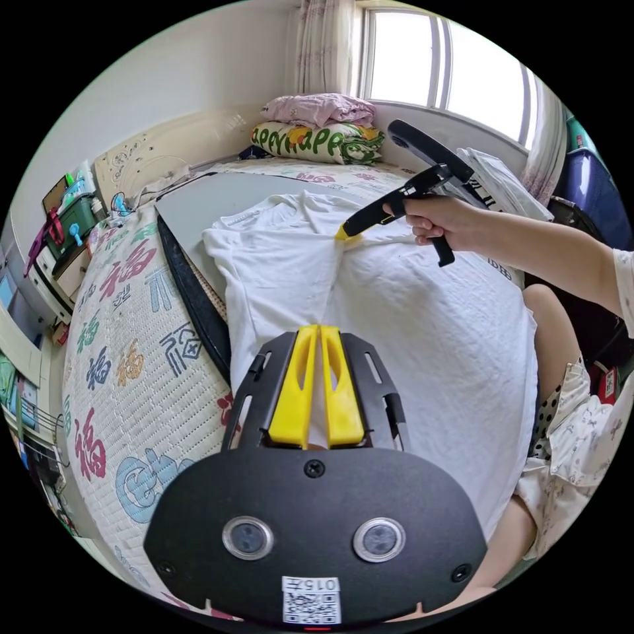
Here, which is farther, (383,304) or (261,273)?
(261,273)

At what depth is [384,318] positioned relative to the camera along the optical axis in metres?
0.273

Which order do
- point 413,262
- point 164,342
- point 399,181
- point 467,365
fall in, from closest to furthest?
point 467,365
point 164,342
point 413,262
point 399,181

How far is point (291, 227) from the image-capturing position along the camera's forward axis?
453 mm

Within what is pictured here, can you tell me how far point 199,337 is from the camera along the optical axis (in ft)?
0.907

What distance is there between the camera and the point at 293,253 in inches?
15.03

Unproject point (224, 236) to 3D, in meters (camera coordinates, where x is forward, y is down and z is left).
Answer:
(0.423, -0.229, 0.251)

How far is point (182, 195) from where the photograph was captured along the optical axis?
806 millimetres

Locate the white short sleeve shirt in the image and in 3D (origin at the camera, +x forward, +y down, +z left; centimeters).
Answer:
[422, 343], at (25.2, 3.0, -15.4)

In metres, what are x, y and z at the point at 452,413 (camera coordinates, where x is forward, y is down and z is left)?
(0.191, 0.120, -0.176)

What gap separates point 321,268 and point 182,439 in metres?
0.377

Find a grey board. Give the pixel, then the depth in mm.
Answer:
(205, 199), 673 mm

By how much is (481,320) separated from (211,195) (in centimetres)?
113.7

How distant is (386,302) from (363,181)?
38.68 inches

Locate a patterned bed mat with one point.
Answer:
[126, 317]

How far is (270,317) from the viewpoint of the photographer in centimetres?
28.7

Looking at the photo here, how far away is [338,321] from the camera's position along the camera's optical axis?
269 millimetres

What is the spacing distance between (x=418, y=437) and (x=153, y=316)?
0.509 m

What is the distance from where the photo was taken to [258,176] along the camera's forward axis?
2.763 feet

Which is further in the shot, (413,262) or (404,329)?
(413,262)
